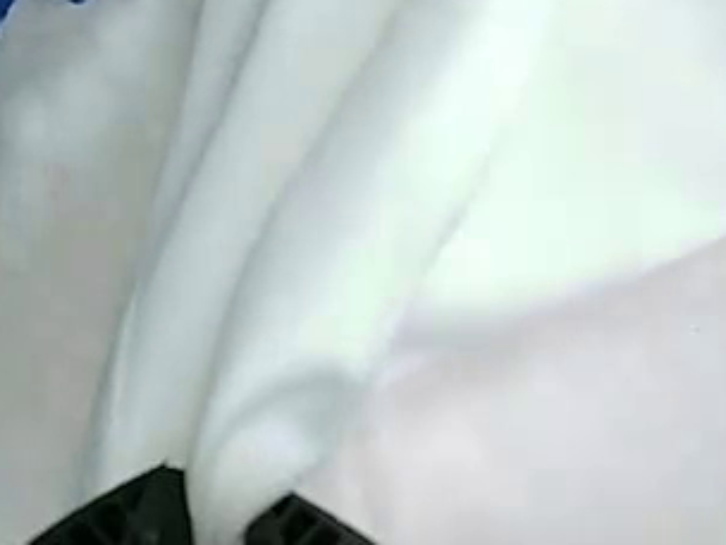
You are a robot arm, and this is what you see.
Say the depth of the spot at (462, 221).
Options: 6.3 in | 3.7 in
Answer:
6.3 in
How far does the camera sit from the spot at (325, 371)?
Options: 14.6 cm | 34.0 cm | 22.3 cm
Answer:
14.6 cm
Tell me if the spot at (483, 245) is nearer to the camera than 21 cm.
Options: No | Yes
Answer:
Yes
